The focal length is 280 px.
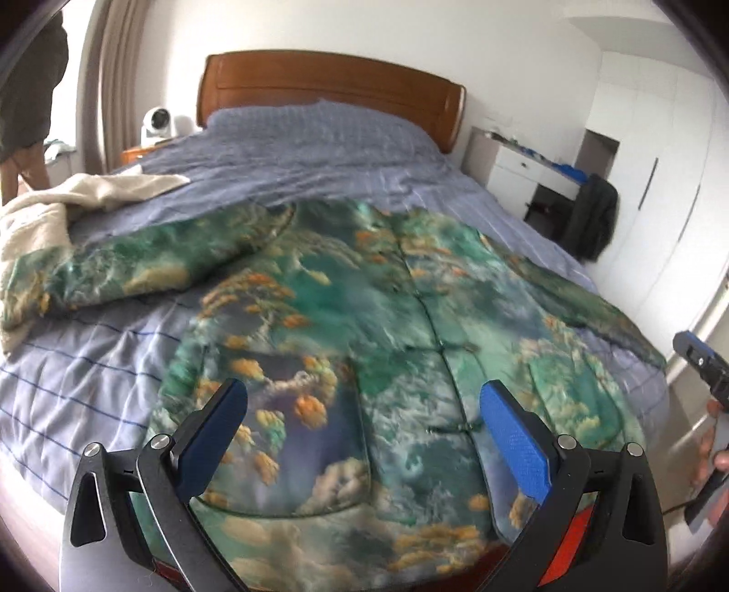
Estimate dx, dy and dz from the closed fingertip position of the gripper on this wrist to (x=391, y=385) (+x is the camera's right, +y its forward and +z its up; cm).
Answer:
(2.2, 9.2, -3.5)

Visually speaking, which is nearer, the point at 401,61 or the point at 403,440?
the point at 403,440

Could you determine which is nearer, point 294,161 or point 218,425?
point 218,425

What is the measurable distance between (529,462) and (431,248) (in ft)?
1.294

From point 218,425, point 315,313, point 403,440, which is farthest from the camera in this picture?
point 315,313

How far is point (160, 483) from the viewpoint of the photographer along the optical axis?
0.144ft

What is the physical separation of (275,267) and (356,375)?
0.168 metres

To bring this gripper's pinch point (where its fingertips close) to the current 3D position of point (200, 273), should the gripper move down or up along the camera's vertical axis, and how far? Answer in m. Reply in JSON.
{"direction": "up", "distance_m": 0.066}

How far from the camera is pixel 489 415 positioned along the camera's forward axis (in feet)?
0.329

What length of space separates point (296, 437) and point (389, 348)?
12.0 cm

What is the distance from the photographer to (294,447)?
167 mm

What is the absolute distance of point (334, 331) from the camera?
0.260 metres

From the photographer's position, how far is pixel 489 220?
0.700 meters

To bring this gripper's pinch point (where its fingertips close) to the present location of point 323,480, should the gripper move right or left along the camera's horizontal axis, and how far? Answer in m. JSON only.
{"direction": "left", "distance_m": 0.026}

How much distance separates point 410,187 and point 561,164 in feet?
6.843

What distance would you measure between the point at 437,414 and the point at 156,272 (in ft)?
1.049

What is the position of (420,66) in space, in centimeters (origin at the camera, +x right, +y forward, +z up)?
(36.4, 132.7, 153.0)

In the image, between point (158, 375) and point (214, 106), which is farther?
point (214, 106)

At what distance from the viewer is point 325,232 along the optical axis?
0.406 metres

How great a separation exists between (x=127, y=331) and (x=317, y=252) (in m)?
0.253

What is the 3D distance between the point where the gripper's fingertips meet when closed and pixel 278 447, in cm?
9.3

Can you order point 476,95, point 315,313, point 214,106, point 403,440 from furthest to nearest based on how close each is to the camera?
point 476,95 → point 214,106 → point 315,313 → point 403,440

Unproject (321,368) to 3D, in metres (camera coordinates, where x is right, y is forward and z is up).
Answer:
(-0.035, 0.222, -0.055)

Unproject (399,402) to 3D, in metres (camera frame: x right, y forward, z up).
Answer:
(0.028, 0.212, -0.081)

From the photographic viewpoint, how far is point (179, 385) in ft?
0.584

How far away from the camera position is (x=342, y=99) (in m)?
1.345

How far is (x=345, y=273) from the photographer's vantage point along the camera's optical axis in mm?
337
